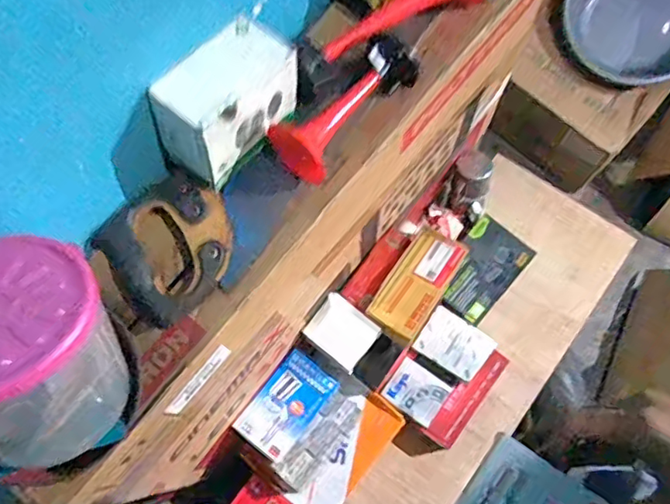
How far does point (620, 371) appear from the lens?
1.160 metres

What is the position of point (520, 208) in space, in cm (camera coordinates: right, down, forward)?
(34.7, -8.1, 108.2)

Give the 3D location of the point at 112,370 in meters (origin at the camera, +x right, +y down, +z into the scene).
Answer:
(-0.165, 0.088, 0.429)

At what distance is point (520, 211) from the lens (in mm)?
1082

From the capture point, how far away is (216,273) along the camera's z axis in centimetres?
52.6

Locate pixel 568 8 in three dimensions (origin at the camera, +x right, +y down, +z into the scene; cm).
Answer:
(45.6, -47.2, 113.8)

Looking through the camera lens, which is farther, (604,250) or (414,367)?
(604,250)

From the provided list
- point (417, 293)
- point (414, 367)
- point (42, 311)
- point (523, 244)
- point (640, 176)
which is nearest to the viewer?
point (42, 311)

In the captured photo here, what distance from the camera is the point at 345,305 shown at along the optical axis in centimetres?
82.1

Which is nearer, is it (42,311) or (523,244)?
(42,311)

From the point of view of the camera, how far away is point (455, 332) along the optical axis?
38.11 inches

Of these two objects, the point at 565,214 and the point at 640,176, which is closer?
the point at 565,214

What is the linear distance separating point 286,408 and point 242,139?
18.35 inches

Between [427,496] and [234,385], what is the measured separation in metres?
0.493

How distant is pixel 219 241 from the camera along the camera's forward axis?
527 mm

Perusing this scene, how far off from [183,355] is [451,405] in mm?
585

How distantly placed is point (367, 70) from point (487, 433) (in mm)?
733

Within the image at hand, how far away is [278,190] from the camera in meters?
0.560

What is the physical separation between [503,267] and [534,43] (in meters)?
0.453

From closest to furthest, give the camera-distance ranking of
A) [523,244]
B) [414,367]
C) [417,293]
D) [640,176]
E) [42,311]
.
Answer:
[42,311]
[417,293]
[414,367]
[523,244]
[640,176]

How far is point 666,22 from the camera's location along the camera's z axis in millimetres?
1144

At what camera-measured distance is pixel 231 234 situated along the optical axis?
1.754 ft

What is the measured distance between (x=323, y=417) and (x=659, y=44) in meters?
0.985
